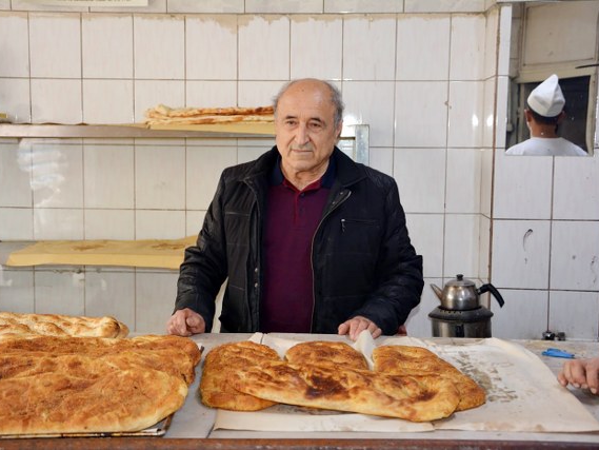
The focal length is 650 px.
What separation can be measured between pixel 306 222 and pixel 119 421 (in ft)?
3.98

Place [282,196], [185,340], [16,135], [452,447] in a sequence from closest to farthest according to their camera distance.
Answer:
[452,447]
[185,340]
[282,196]
[16,135]

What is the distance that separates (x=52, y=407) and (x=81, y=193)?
2458 mm

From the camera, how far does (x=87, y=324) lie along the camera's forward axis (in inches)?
72.1

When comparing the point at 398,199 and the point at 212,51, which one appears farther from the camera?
the point at 212,51

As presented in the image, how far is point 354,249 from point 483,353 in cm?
70

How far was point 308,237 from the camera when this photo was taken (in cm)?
223

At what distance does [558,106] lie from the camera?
3.09 m

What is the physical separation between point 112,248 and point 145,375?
2.05 metres

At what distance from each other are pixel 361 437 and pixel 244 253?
1.15 meters

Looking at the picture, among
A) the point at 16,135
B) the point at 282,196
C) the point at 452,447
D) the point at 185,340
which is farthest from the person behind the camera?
the point at 16,135

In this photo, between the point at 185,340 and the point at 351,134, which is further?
the point at 351,134

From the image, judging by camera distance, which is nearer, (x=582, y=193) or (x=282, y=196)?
(x=282, y=196)

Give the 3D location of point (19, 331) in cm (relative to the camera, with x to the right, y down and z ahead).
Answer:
(-74, 28, 173)

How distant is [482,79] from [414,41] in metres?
0.40

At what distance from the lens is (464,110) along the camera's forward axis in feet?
11.1

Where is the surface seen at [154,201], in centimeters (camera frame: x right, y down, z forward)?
(-78, -12, 348)

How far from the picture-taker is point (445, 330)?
104 inches

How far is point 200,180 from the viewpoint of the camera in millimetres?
3476

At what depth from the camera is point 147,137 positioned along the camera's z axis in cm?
305

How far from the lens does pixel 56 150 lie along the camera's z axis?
3455 millimetres

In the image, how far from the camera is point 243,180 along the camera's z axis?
2290 mm

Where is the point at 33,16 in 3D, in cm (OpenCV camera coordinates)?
(-137, -108, 336)
